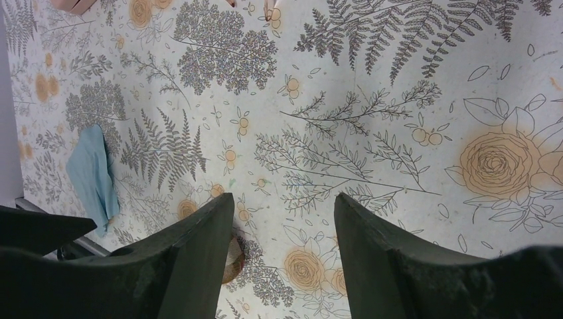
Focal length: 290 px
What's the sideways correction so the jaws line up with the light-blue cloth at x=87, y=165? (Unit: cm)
left 29
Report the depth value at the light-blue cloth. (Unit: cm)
42
